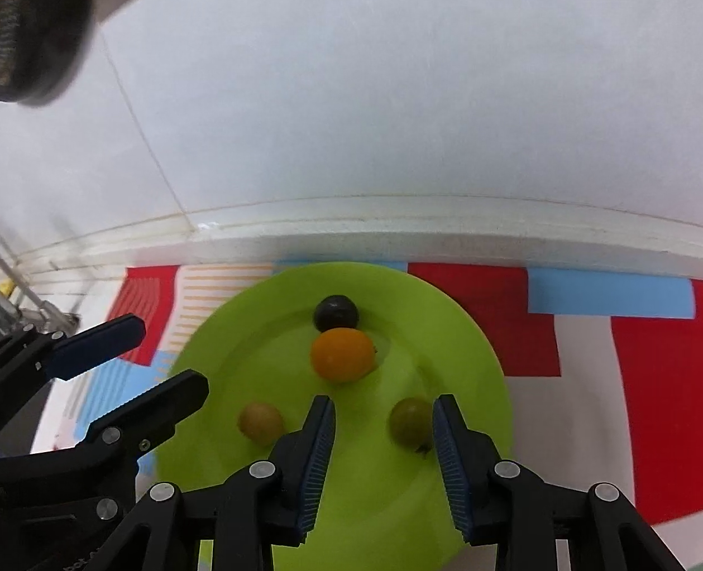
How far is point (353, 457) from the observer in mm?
172

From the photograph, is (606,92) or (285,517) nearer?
(285,517)

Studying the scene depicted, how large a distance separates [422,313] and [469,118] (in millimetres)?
122

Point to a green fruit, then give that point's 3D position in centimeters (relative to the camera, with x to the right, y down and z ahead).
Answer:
(411, 421), at (2.9, 6.8, 16.0)

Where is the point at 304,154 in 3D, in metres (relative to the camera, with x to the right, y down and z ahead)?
(-0.032, -0.086, 0.212)

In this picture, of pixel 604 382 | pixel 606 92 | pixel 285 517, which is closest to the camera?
pixel 285 517

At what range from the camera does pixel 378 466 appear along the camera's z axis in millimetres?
165

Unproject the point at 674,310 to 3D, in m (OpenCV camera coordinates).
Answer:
(0.245, 0.013, 0.176)

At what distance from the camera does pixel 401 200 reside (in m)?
0.23

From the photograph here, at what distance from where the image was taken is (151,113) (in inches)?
7.67

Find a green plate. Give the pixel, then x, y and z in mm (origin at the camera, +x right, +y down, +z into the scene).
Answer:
(223, 353), at (-90, 46, 224)

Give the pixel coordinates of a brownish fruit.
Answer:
(260, 421)

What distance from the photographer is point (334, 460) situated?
0.17 m

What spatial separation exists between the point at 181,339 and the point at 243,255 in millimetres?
87

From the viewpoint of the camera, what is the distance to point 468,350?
0.19 metres

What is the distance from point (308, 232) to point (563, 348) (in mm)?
194

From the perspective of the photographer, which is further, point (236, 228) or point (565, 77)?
point (236, 228)

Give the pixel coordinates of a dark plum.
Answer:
(335, 311)

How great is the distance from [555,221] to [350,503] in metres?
0.22

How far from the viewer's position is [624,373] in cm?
16.7

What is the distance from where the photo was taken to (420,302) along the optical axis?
0.21 m
